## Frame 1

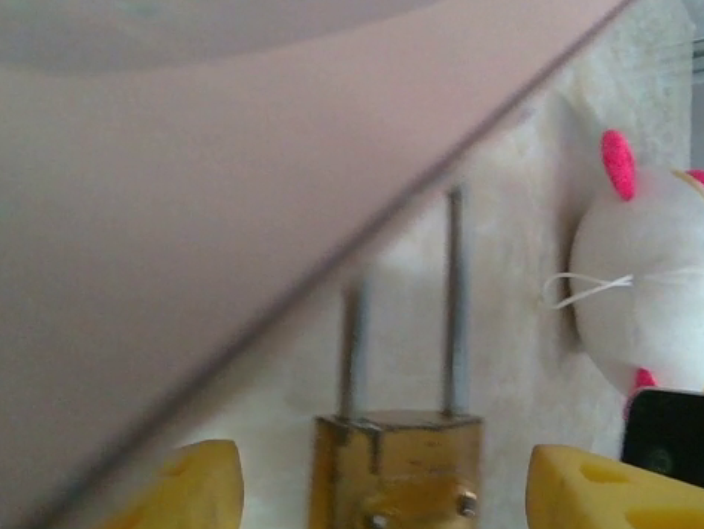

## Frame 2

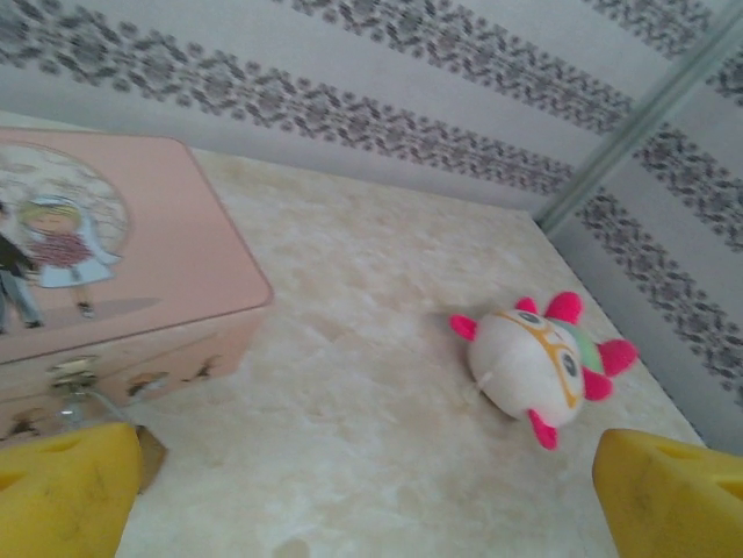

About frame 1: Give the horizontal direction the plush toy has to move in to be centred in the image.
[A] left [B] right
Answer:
A
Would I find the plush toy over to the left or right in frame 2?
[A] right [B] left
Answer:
A
